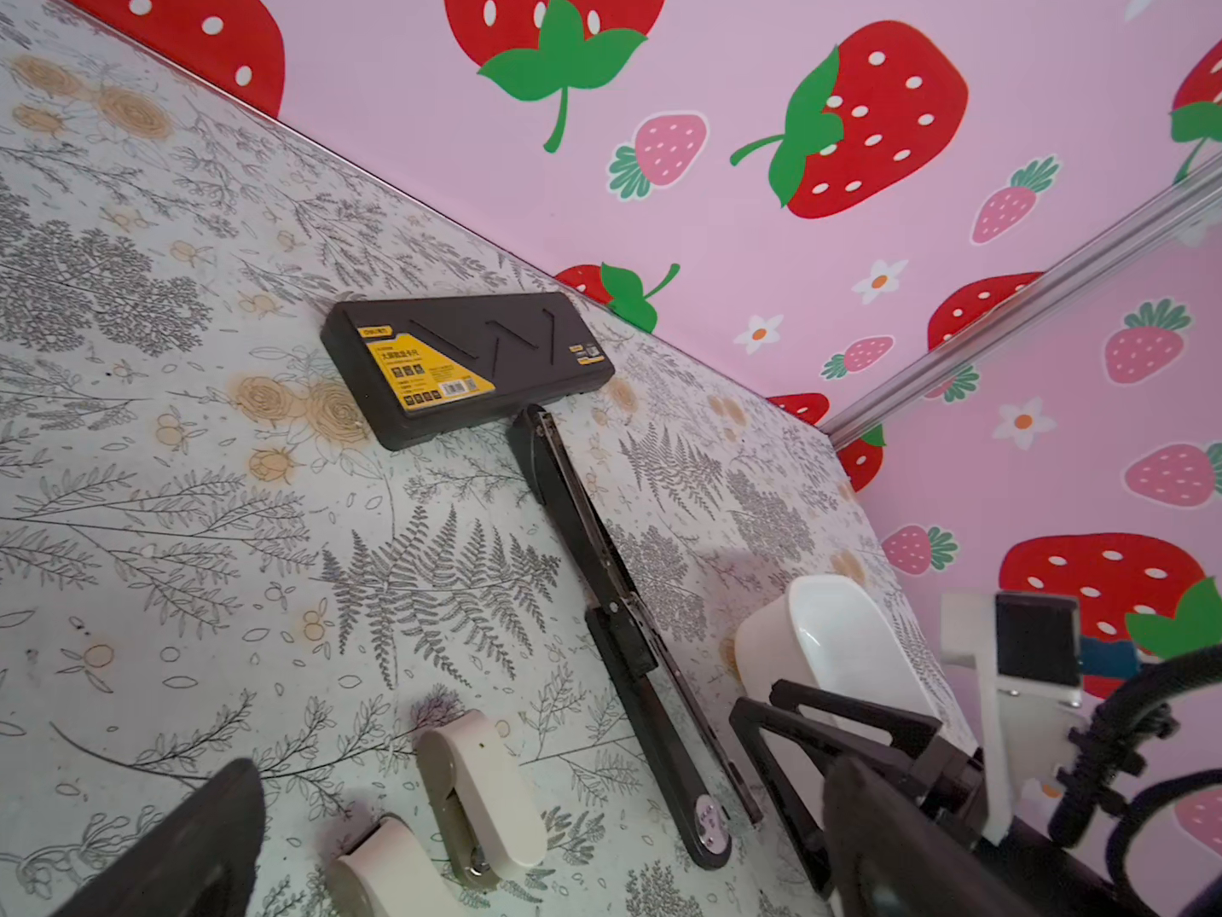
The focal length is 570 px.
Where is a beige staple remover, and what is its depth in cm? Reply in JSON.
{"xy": [495, 836], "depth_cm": 23.3}
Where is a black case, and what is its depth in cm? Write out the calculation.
Pixel: (517, 339)
Opposite edges: (451, 298), (487, 421)
Apparent span = sqrt((487 - 451)^2 + (421 - 298)^2) = 128 px
Actual span ≈ 9.2 cm
Depth = focal length * actual span / apparent span = 570 * 9.2 / 128 = 41.0 cm
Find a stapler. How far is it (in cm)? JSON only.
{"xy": [625, 634], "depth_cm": 35.8}
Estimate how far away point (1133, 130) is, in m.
0.593
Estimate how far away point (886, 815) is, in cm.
7.7
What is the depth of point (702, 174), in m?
0.564
